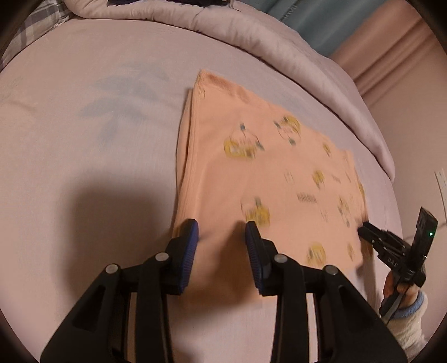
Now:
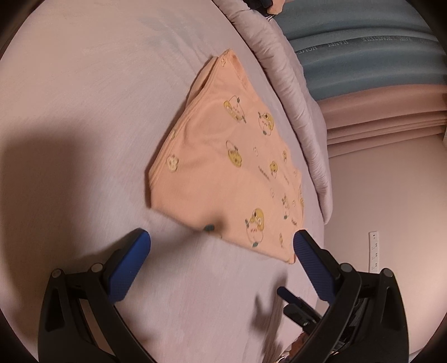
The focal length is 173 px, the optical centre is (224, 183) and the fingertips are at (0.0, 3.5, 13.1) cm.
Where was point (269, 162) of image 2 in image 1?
[310, 176]
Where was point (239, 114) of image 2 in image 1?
[251, 144]
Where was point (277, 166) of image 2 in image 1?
[321, 173]
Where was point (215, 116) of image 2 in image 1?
[215, 181]
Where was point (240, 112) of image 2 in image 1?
[251, 141]
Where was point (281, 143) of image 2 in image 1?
[317, 137]
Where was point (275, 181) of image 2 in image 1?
[324, 193]
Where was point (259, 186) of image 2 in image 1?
[304, 221]
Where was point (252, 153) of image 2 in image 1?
[286, 185]
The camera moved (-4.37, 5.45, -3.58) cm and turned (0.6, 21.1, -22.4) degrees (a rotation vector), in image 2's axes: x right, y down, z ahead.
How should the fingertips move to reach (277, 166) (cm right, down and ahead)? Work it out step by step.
Same point in image 1: (321, 173)
Lens distortion: too large to triangulate
Depth by eye: about 28.6 cm
Right of the camera: about 9.0 cm
Down from the camera: about -2.8 cm
From the fingertips = (right, down, depth) - fingertips = (9.0, -2.8, 28.6) - (0.0, 3.5, 13.1) = (9.0, -6.3, 15.5) cm
Between the fingers? no
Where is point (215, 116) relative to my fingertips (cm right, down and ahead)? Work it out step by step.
Same point in image 1: (215, 181)
Lens distortion: small
Corrected for the turn = (215, 181) rotated by (-0.6, -21.1, 22.4) degrees = (150, 166)
Shift in x = 150 - 215 = -65 px
Pixels from centre = 150 - 224 = -74 px
Depth = (focal length * move right - pixels from centre * move ahead) / shift = (173 * (-4.37) - (-74) * (-3.58)) / (-65) = (-756.01 - 264.92) / (-65) = -1020.93 / (-65) = 15.7 cm
Right of the camera: about -0.9 cm
Down from the camera: about -6.4 cm
From the fingertips = (right, down, depth) - fingertips = (-0.9, -6.4, 15.7) - (0.0, 3.5, 13.1) = (-0.9, -9.9, 2.6) cm
Between the fingers? no
